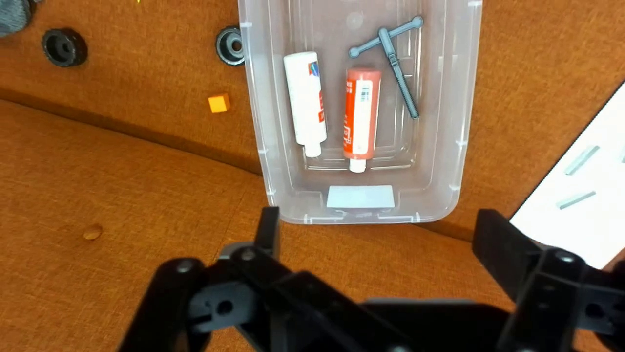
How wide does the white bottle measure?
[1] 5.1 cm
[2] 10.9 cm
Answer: [1] 5.1 cm
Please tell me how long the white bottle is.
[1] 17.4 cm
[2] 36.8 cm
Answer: [1] 17.4 cm
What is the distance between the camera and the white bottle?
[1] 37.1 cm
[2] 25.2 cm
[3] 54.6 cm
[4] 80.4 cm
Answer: [3] 54.6 cm
